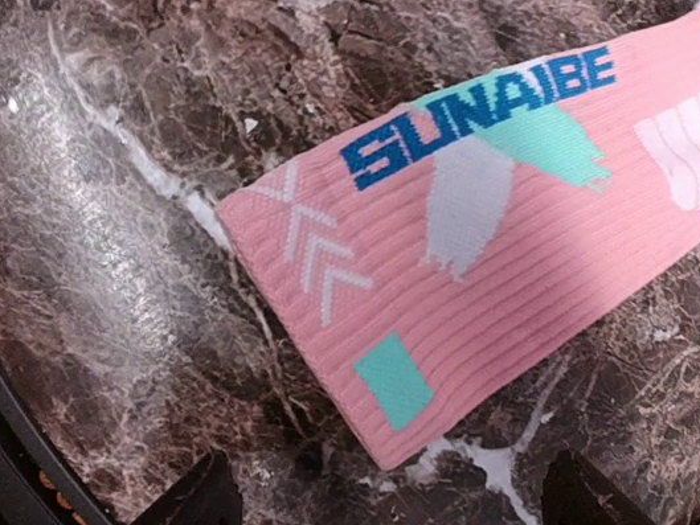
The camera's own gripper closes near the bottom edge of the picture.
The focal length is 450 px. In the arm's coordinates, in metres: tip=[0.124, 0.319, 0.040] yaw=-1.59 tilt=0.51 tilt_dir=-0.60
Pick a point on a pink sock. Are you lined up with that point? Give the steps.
Pink sock: at (441, 245)
Where the gripper would land: (358, 448)
Error right in the image ≈ 0.021 m
Error up in the image ≈ 0.058 m
Image right, in the arm's axes = (cos(yaw), sin(yaw)) = (cos(-1.59), sin(-1.59)) = (-0.019, -1.000)
Image up, in the arm's axes = (-sin(yaw), cos(yaw)) = (1.000, -0.019)
Move = error right * image right + error up * image up = 0.021 * (-0.019, -1.000) + 0.058 * (1.000, -0.019) = (0.058, -0.022) m
Goal = tip + move = (0.124, 0.319) + (0.058, -0.022) = (0.182, 0.297) m
Distance to move = sqrt(0.058^2 + (-0.022)^2) = 0.062 m
Lined up (within 0.02 m)? 0.062 >= 0.02, so no
